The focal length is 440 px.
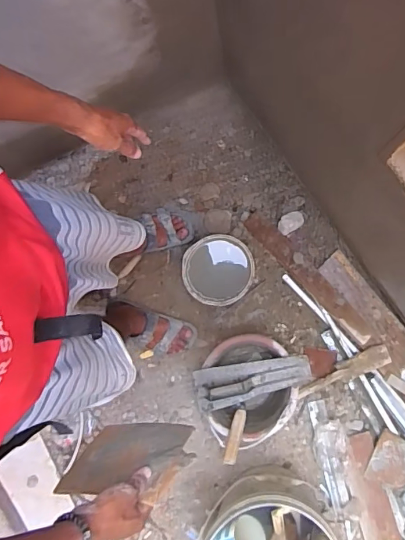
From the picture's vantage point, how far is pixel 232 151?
1279 mm

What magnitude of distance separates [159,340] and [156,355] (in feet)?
0.147

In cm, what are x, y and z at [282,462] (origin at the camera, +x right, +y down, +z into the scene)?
(23.6, 49.9, 124.1)

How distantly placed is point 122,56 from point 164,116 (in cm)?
32.2

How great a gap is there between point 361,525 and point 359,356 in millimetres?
411

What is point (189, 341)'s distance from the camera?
1.276 metres

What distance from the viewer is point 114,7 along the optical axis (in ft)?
2.728

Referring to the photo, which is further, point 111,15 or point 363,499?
point 363,499

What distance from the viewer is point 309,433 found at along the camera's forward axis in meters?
1.245

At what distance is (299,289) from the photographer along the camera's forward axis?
125.8 centimetres

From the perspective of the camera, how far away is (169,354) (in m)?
1.285

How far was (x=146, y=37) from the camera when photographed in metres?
0.943

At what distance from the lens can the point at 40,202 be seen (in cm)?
61.3

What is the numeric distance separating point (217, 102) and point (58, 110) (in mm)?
798

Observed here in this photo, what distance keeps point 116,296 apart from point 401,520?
0.968 meters

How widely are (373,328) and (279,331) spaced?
0.263m

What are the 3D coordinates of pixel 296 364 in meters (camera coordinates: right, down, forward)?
(0.250, 0.219, 1.106)

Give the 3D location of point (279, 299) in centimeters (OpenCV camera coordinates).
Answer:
(24.1, 6.9, 126.5)

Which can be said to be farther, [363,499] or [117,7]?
[363,499]

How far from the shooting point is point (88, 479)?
2.328ft
